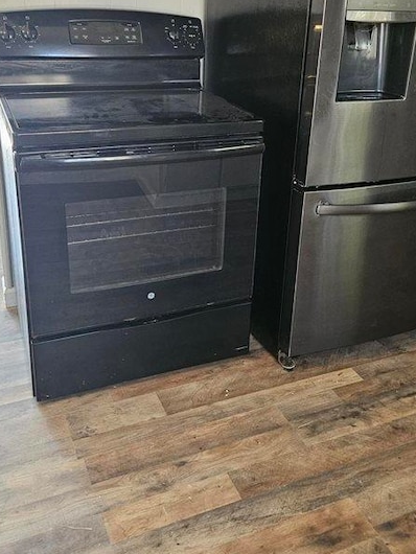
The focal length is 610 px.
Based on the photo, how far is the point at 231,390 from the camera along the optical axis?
6.82ft

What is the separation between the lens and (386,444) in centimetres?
188

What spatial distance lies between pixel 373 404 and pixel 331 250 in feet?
1.73

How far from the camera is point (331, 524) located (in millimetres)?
1615

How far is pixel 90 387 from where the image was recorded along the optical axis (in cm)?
202

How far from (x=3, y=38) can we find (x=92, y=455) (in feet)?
4.31

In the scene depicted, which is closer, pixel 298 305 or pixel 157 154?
pixel 157 154

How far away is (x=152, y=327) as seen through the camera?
201 cm

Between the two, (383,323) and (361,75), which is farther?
(383,323)

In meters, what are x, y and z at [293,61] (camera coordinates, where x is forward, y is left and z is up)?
(1.79, -0.26, 0.65)

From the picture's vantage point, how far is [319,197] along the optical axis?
6.15 feet

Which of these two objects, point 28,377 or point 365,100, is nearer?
point 365,100

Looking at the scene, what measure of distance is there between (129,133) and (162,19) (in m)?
0.69

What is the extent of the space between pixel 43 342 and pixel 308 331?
34.3 inches

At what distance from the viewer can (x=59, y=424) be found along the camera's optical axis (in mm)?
1909

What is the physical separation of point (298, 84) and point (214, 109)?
0.29 m

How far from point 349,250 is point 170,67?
0.92 meters

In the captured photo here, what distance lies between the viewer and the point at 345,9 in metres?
1.62

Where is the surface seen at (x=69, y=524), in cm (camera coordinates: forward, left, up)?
(159, 34, -61)

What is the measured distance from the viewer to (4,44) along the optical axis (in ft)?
6.29

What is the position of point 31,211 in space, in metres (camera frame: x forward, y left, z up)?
(1.68, 0.48, 0.18)
